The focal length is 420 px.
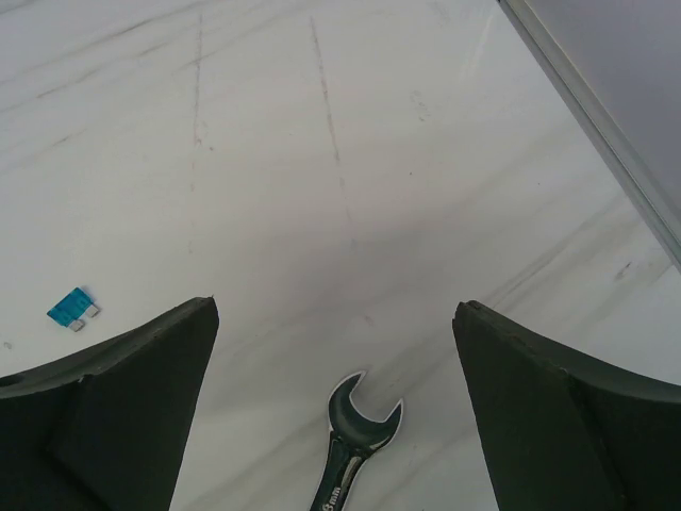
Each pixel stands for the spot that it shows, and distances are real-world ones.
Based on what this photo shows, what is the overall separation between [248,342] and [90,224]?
4.77 inches

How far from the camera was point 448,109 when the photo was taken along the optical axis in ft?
0.983

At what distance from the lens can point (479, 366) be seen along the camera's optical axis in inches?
4.96

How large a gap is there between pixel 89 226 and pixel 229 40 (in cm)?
18.6

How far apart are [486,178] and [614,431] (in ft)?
0.736

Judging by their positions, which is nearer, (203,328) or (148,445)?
(148,445)

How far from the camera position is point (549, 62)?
332mm

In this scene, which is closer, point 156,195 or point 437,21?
point 156,195

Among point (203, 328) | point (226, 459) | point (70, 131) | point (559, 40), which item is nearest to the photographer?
point (203, 328)

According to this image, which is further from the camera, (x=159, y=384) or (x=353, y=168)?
(x=353, y=168)

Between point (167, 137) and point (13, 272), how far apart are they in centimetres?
12.0

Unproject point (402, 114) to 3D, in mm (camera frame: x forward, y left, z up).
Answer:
(296, -42, 102)

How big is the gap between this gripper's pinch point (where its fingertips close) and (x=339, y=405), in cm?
6.9

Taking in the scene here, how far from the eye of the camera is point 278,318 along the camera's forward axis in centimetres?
21.7

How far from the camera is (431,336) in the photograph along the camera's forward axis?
0.703 feet

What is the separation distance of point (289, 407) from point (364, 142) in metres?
0.175

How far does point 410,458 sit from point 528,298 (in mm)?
106

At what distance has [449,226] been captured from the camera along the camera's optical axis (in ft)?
0.817

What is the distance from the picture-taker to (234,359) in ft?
0.675

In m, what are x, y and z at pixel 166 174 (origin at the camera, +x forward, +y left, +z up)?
(0.262, 0.112, 0.053)

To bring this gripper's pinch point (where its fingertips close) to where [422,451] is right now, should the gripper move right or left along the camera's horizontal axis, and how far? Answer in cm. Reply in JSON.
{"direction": "right", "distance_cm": 4.1}

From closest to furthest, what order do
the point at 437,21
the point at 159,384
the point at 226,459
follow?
the point at 159,384 < the point at 226,459 < the point at 437,21

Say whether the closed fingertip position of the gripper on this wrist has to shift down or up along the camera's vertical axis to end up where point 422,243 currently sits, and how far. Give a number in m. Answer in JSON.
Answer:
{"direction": "up", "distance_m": 0.027}

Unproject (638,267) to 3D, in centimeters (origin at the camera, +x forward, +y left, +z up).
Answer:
(23.9, -17.1, -0.5)

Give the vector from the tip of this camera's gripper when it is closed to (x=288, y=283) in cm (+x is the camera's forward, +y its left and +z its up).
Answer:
(7.8, 2.4, 0.4)

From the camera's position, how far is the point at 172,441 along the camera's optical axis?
11.2 centimetres

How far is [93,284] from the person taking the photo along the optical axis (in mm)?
223
